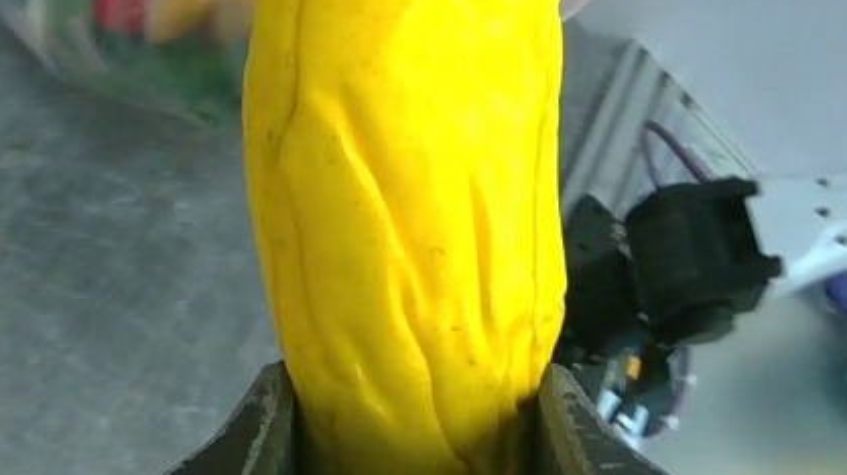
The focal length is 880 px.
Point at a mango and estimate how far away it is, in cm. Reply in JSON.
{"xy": [409, 165], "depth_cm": 10.9}
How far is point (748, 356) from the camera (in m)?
0.712
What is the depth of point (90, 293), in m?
0.407
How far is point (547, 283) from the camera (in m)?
0.124
